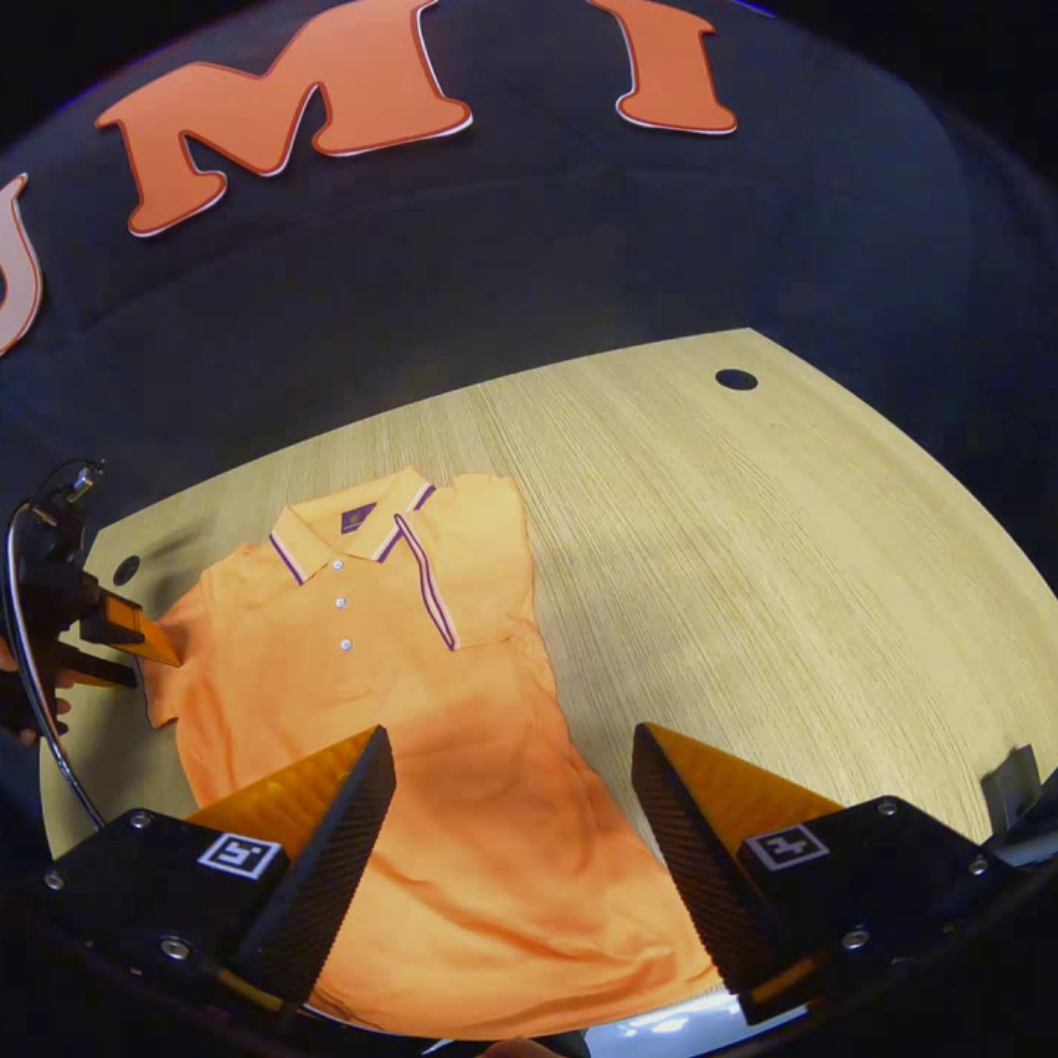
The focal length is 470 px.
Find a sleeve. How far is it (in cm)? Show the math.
Pixel: (468, 526)
Edge pixels: (420, 569), (529, 550)
Size in the image = sqrt((529 - 420)^2 + (569 - 550)^2) = 111 px
True size ≈ 9.0 cm
Distance from the camera = focal length * true size / size in the image = 470 * 9.0 / 111 = 38.1 cm
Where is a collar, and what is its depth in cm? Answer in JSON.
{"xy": [310, 541], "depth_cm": 42.9}
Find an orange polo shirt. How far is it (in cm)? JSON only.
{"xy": [356, 626], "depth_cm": 35.3}
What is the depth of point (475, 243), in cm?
39.8
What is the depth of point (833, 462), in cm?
36.8
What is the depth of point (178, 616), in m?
0.40
